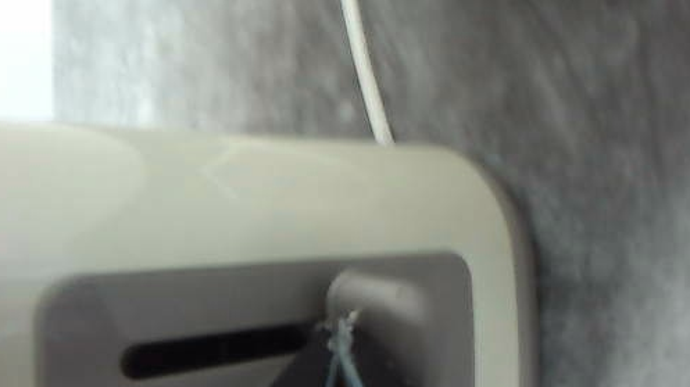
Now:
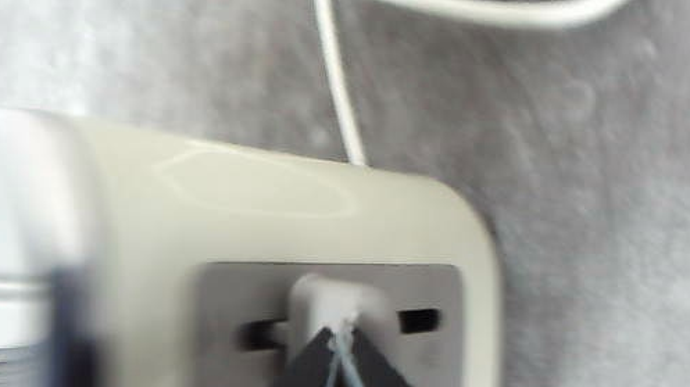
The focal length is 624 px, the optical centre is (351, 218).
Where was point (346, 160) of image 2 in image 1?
[371, 134]
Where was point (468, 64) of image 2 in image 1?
[492, 9]
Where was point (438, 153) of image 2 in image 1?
[462, 117]
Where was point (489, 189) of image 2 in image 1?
[521, 155]
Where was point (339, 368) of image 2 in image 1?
on the gripper
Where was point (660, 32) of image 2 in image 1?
out of view
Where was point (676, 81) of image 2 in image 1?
out of view
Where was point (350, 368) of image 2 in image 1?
on the gripper
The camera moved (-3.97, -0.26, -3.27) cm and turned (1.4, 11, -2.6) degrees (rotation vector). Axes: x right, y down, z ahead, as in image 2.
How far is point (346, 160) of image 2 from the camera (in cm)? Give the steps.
In image 1: (371, 134)
Lens distortion: small
Without the rotation = (371, 134) rotated by (-1.4, -11, 2.6) degrees = (254, 147)
Parallax in x = 254 − 346 = -92 px
Pixels from centre = 254 − 351 = -97 px
Depth = (focal length × move right − pixels from centre × move ahead) / parallax = (624 × (-3.97) − (-97) × (-3.27)) / (-92) = (-2477.28 − 317.19) / (-92) = -2794.47 / (-92) = 30.4 cm
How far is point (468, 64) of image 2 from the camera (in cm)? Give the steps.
In image 1: (492, 9)
Lens distortion: small
Without the rotation = (492, 9) rotated by (-1.4, -11, 2.6) degrees = (378, 35)
Parallax in x = 378 − 468 = -90 px
Pixels from centre = 378 − 351 = 27 px
Depth = (focal length × move right − pixels from centre × move ahead) / parallax = (624 × (-3.97) − 27 × (-3.27)) / (-90) = (-2477.28 − (-88.29)) / (-90) = -2388.99 / (-90) = 26.5 cm
